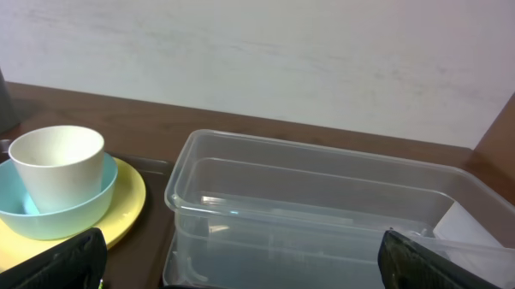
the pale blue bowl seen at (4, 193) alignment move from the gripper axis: Left by 0.230 m / down by 0.077 m
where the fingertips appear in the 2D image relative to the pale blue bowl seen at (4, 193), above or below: Below
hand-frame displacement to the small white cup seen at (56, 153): Left by 0.186 m / down by 0.045 m / forward by 0.180 m
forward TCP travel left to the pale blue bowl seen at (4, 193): 0.154 m
